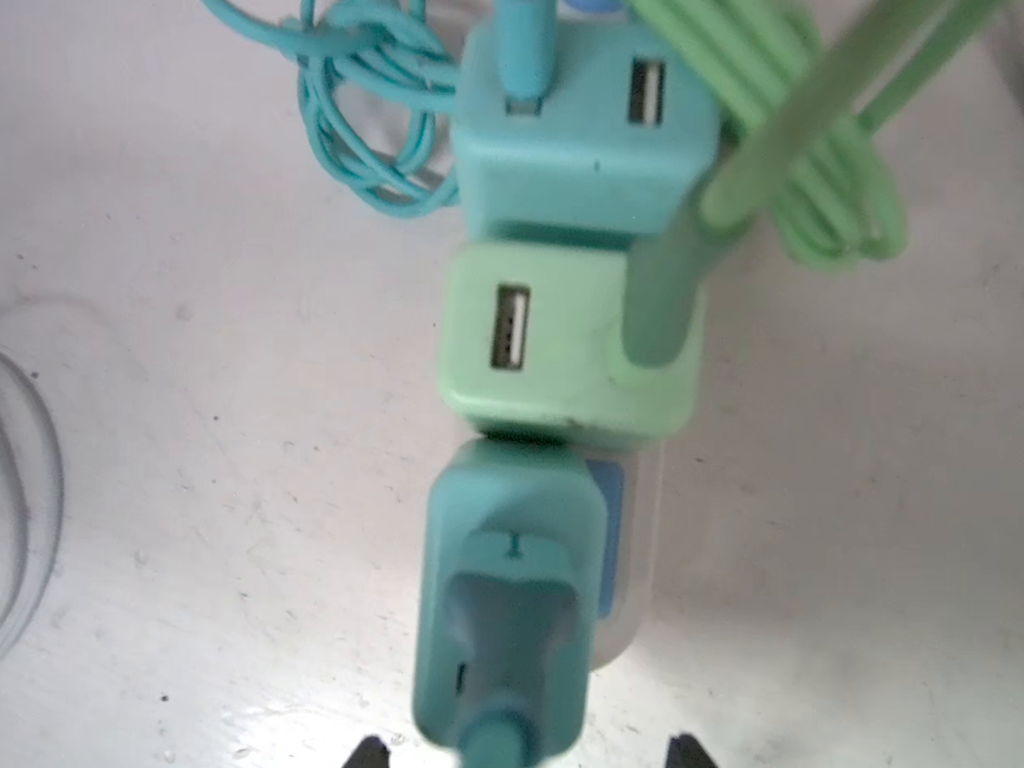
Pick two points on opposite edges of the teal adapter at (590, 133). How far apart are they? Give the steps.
Actual span ≈ 3.9 cm
Edge pixels: (452, 129), (719, 138)
Span in pixels = √((719 − 452)² + (138 − 129)²) = 267 px
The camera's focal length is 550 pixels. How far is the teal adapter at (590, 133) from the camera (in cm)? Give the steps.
Depth = focal length × actual span / span in pixels = 550 × 3.9 / 267 = 8.0 cm
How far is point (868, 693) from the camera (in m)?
0.15
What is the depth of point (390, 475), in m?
0.16
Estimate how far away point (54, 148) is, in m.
0.17
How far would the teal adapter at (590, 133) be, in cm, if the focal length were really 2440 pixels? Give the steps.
Depth = focal length × actual span / span in pixels = 2440 × 3.9 / 267 = 35.6 cm
